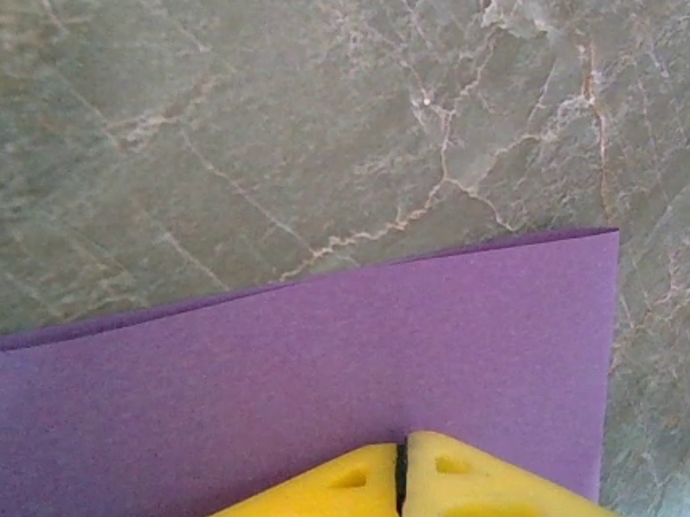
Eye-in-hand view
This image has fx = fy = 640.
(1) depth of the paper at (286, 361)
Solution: Looks like 81 mm.
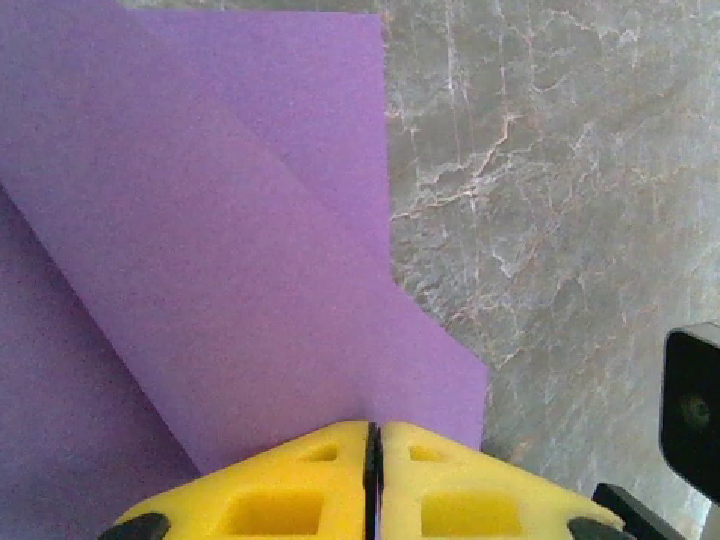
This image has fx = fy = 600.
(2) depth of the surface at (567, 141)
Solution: Looks like 172 mm.
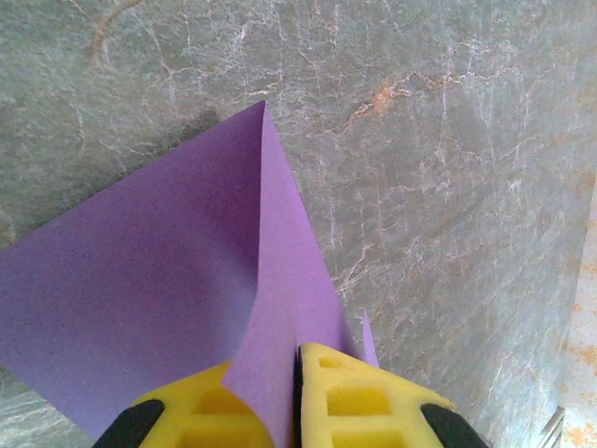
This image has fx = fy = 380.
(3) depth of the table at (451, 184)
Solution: Looks like 240 mm.
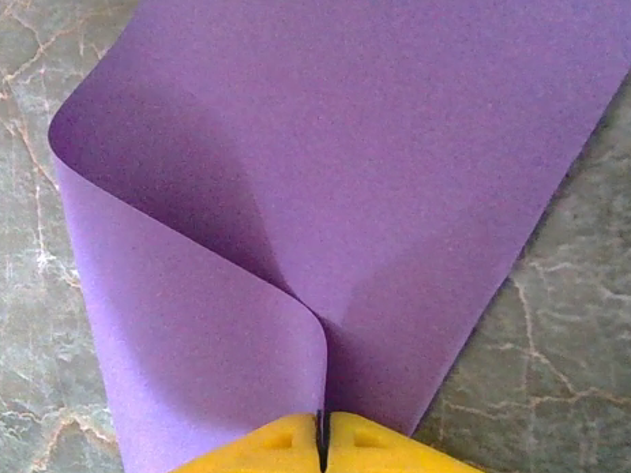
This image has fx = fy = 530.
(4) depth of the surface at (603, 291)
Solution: Looks like 71 mm.
